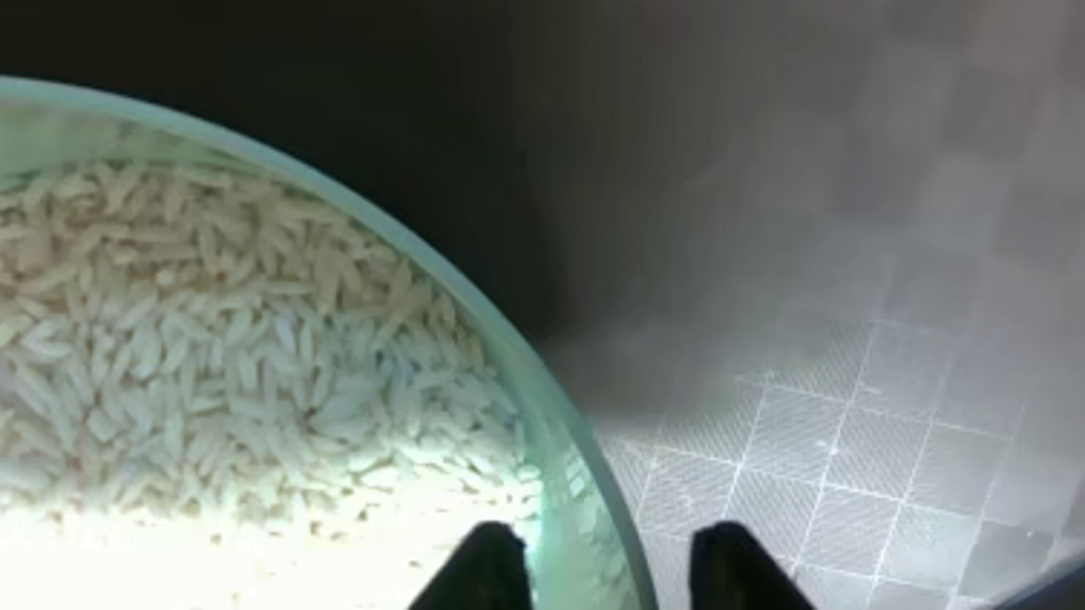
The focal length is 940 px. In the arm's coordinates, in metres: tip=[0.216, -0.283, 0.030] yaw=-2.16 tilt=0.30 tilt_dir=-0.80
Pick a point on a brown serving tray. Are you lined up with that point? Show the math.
Brown serving tray: pixel (968, 153)
Going straight down, the gripper lands at: (583, 494)
Offset right in the picture: about 0.050 m
Offset up in the picture: about 0.041 m
Picture right, in the arm's axes = (cos(yaw), sin(yaw)) = (cos(-2.16), sin(-2.16)) = (-0.556, -0.831)
Picture up, in the arm's axes = (-sin(yaw), cos(yaw)) = (0.831, -0.556)
Move = offset right * picture right + offset up * picture up = 0.050 * (-0.556, -0.831) + 0.041 * (0.831, -0.556) = (0.006, -0.064) m
Goal = tip + move = (0.216, -0.283) + (0.006, -0.064) = (0.222, -0.347) m
Distance to move = sqrt(0.006^2 + (-0.064)^2) = 0.064 m
Lined up (within 0.02 m)? 0.064 >= 0.02, so no
